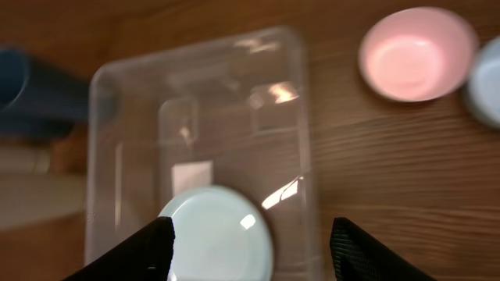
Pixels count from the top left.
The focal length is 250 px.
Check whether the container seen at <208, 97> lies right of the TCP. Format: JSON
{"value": false}

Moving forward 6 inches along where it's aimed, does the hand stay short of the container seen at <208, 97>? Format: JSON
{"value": true}

